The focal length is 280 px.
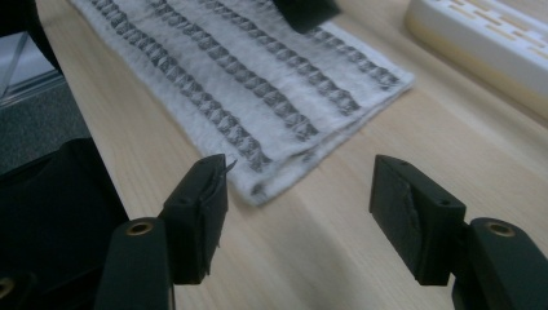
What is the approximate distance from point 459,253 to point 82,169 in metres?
0.286

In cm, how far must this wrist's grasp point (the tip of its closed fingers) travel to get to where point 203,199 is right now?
4.8

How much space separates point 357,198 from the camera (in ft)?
0.479

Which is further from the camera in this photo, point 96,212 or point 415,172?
point 96,212

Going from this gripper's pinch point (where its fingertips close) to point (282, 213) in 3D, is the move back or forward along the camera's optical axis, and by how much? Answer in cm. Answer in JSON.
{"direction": "forward", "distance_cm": 3.0}

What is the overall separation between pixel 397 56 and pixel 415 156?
3.38 inches

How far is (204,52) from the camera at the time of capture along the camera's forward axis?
0.204 m

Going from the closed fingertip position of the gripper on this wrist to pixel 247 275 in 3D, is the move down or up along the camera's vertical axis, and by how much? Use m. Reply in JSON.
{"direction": "down", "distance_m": 0.048}

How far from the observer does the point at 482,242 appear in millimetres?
60

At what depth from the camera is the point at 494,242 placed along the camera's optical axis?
6.0 cm

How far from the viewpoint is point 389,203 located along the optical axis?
0.292 feet

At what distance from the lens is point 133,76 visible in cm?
19.2

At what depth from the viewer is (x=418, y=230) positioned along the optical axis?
0.241ft

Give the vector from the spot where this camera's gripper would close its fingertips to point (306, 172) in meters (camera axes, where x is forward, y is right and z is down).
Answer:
(0.042, 0.009, 0.003)

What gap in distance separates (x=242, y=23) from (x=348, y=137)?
5.03 inches

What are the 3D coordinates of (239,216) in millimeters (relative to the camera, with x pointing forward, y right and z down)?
(141, -17, 31)

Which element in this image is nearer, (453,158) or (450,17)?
(453,158)

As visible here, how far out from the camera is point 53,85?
3.484 feet

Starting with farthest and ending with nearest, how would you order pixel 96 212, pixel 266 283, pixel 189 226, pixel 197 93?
pixel 96 212, pixel 197 93, pixel 266 283, pixel 189 226

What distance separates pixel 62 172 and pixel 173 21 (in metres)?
0.167

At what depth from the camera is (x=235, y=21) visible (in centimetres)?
22.3

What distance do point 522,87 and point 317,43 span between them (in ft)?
0.440

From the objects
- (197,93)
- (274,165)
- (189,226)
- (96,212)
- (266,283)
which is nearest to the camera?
(189,226)

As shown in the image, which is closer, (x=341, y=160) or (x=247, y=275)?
(x=247, y=275)

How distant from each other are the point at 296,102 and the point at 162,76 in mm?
93

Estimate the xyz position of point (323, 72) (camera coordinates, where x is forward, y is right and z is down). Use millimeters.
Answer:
(193, 35, -56)

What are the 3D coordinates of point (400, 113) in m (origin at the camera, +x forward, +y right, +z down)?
(0.176, 0.079, -0.026)
